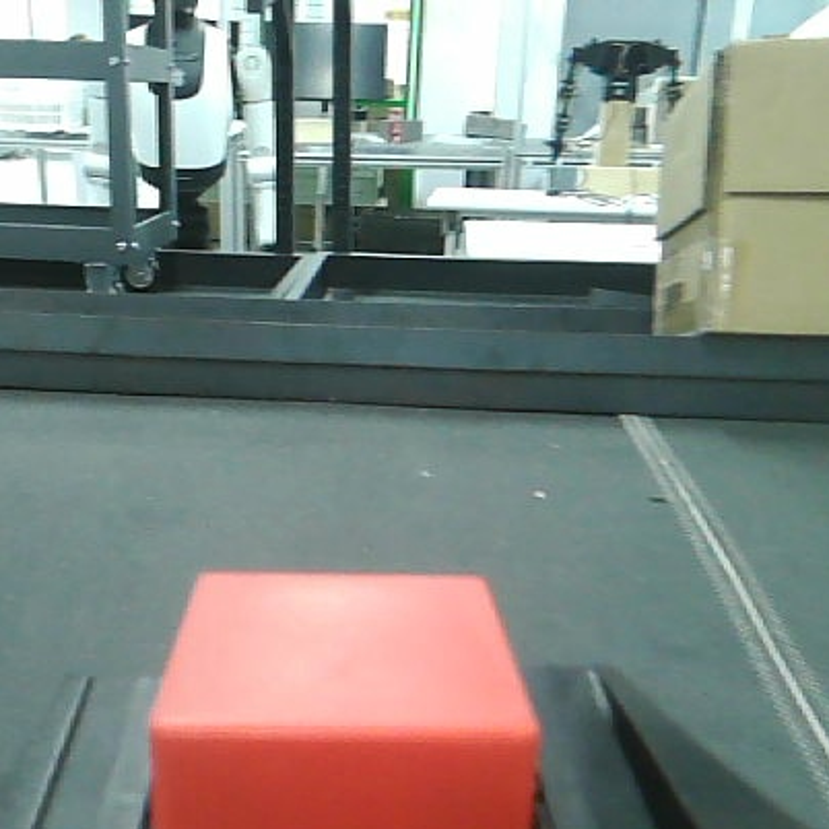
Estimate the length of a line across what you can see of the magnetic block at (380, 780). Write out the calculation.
True span ≈ 3.4 cm
Opposite edges: (151, 780), (537, 780)
Span in pixels = 537 − 151 = 386 px
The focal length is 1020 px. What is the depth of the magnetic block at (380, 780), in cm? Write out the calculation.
Distance from the camera = focal length × true span / span in pixels = 1020 × 3.4 / 386 = 9.0 cm
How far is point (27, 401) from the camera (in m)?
1.00
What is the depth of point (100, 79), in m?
1.59
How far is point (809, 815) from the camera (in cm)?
45.6
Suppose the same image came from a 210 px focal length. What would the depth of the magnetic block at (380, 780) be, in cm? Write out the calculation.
Distance from the camera = focal length × true span / span in pixels = 210 × 3.4 / 386 = 1.8 cm
